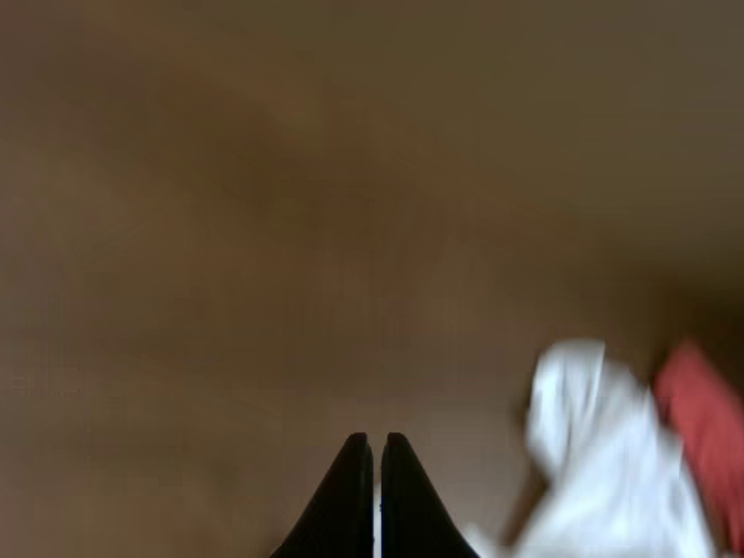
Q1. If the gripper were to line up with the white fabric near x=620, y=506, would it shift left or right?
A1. Right.

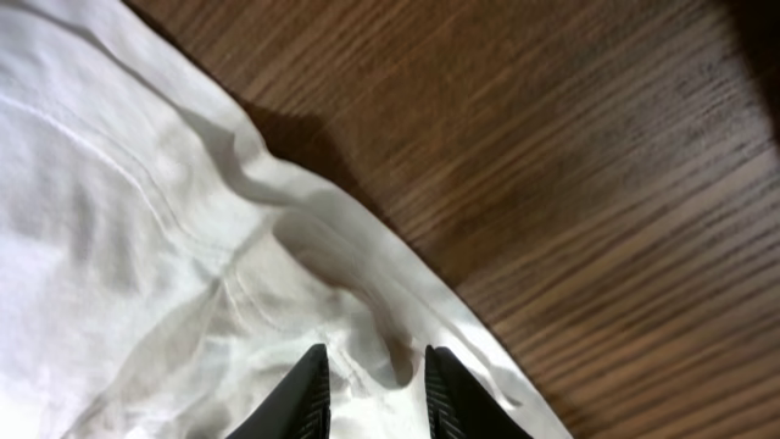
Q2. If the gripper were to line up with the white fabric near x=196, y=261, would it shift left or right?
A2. Left.

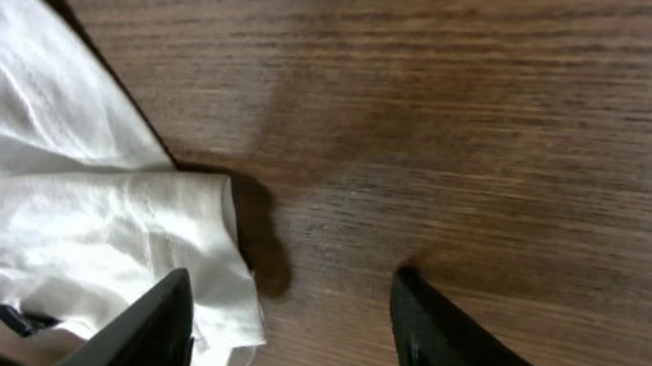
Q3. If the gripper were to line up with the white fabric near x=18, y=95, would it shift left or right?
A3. Left.

